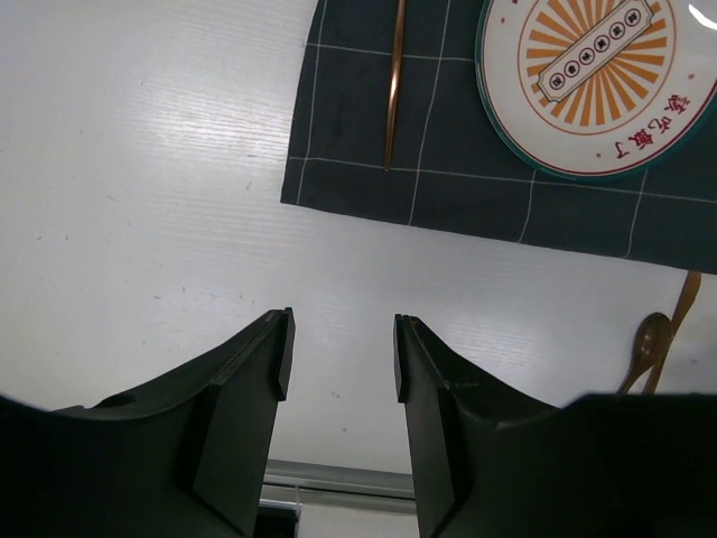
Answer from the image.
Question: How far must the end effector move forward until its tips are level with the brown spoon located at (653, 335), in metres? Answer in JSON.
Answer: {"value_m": 0.135}

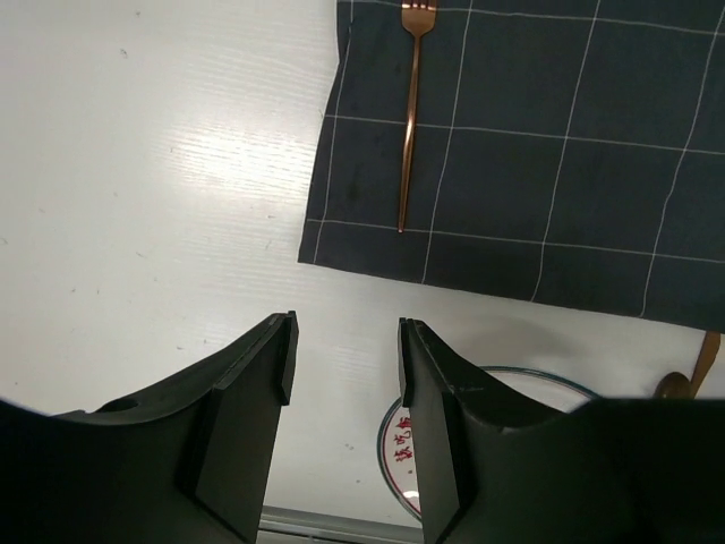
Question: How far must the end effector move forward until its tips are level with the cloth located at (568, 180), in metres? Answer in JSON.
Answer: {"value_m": 0.216}

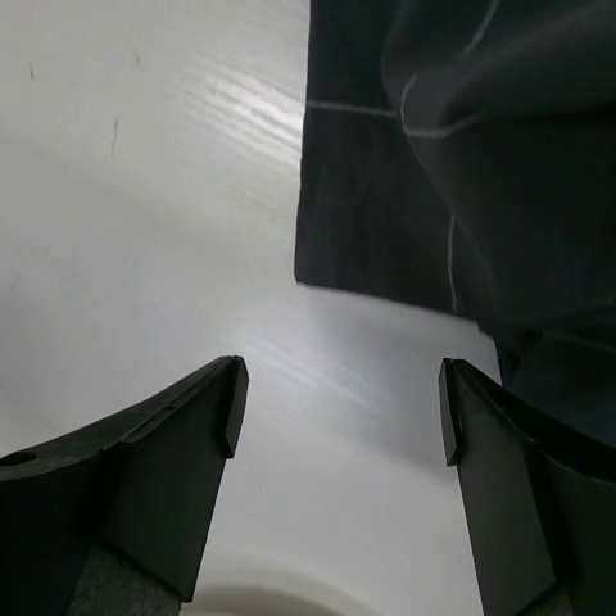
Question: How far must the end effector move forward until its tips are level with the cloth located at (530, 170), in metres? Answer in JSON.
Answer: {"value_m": 0.042}

